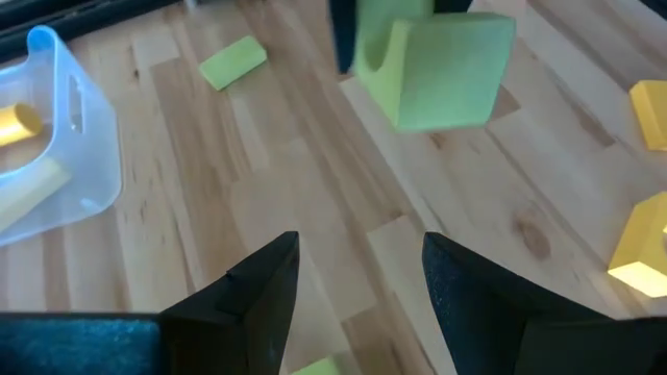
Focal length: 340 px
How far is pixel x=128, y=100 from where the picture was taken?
It's roughly 0.33 metres from the lens.
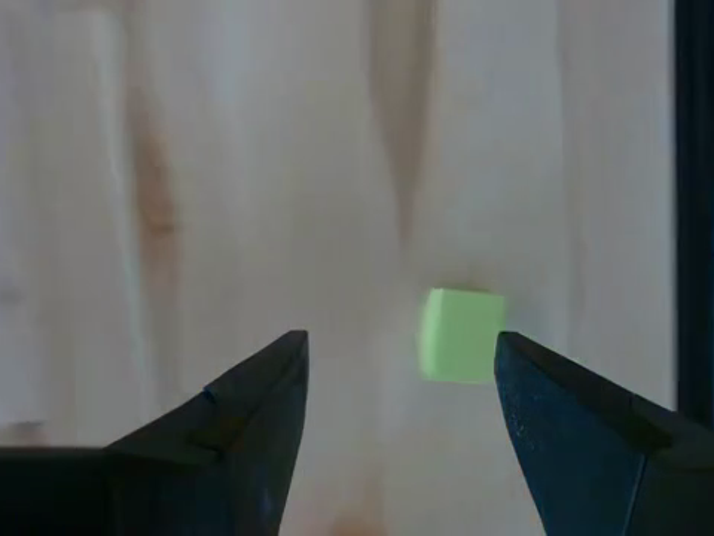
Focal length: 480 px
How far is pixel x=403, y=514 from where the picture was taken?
It's roughly 0.21 metres from the lens.
